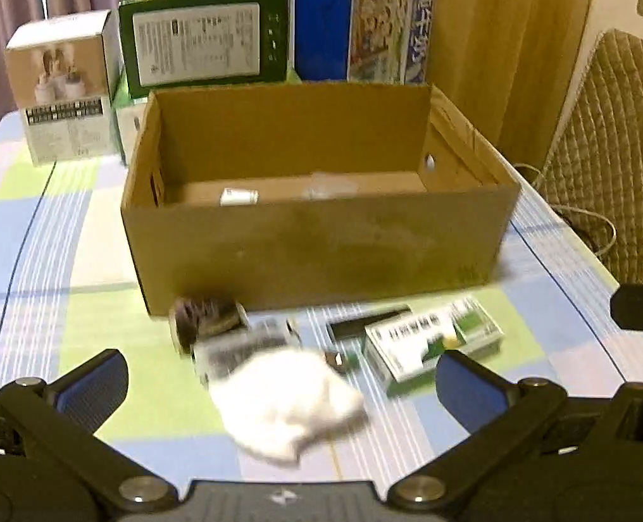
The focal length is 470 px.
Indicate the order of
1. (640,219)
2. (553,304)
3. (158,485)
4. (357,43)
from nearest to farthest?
(158,485)
(553,304)
(357,43)
(640,219)

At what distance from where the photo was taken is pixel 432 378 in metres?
0.39

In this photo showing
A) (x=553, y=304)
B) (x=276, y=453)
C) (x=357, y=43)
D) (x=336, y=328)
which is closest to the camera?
(x=276, y=453)

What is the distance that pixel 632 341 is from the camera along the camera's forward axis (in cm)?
42.9

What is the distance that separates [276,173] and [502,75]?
65.8 cm

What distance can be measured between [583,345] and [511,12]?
0.74 meters

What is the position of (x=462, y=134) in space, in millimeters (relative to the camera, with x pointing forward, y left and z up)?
(476, -153, 133)

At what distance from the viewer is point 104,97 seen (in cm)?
54.5

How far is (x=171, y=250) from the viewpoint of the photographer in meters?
0.36

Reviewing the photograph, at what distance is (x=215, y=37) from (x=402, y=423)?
1.521 feet

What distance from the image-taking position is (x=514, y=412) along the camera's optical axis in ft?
0.27

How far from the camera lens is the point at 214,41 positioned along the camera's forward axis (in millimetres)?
510

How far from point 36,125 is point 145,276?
0.35m

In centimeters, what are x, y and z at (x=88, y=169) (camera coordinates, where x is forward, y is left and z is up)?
(57.6, 31.4, 12.2)

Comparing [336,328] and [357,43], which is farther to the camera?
[357,43]

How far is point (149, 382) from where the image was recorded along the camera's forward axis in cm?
36.7

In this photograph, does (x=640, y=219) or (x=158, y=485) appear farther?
(x=640, y=219)

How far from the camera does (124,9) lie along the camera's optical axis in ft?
1.47

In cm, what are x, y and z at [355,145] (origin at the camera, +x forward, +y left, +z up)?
(57.2, -4.3, 14.2)

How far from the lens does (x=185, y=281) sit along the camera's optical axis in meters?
0.39

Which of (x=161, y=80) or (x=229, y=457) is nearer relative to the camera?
(x=229, y=457)

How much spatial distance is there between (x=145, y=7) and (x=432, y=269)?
0.42m

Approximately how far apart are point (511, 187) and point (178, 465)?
1.154 ft
